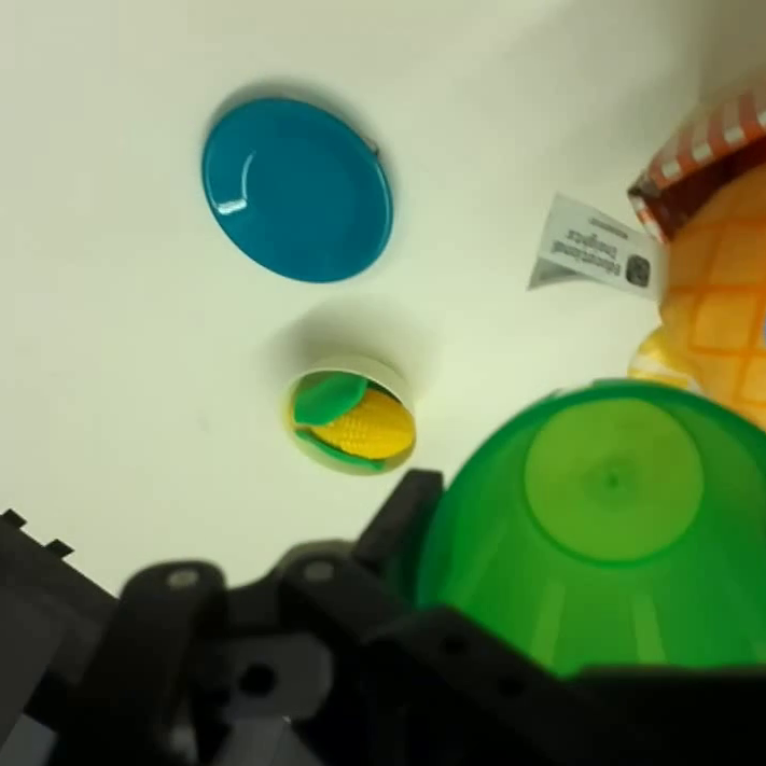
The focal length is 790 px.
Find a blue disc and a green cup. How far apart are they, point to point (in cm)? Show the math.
Blue disc: at (295, 184), depth ≈ 39.7 cm
Green cup: at (635, 545), depth ≈ 18.2 cm
Offset in the image plane ≈ 18.4 cm
Depth offset = 39.7 - 18.2 = 21.5 cm
Straight-line distance = √(offset in the image plane² + depth offset²) = √(18.4² + 21.5²) = 28.3 cm
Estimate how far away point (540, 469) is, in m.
0.186
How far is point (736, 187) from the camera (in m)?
0.246
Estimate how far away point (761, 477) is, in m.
0.169
